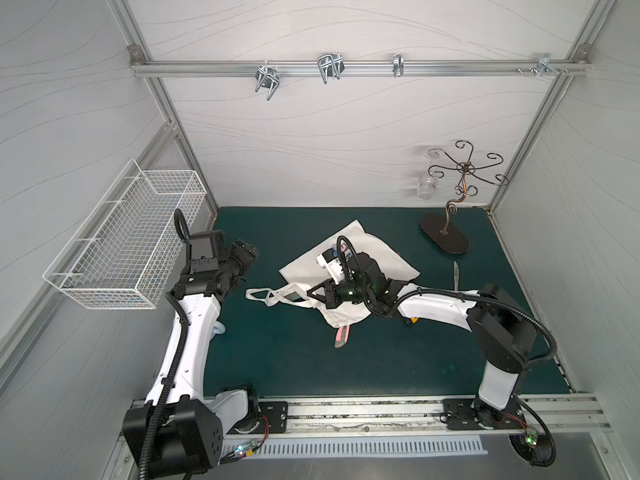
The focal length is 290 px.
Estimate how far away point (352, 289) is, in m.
0.732
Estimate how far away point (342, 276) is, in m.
0.776
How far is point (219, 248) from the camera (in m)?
0.618
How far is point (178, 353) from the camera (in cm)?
43.2
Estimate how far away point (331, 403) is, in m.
0.784
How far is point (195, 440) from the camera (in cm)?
38.6
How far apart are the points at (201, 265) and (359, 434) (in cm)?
56.4
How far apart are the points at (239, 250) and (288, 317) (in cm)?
27.6
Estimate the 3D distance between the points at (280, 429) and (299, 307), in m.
0.305
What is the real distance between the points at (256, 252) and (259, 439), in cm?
45.5
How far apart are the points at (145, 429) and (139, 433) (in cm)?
0.9
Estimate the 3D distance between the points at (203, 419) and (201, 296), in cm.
19.5
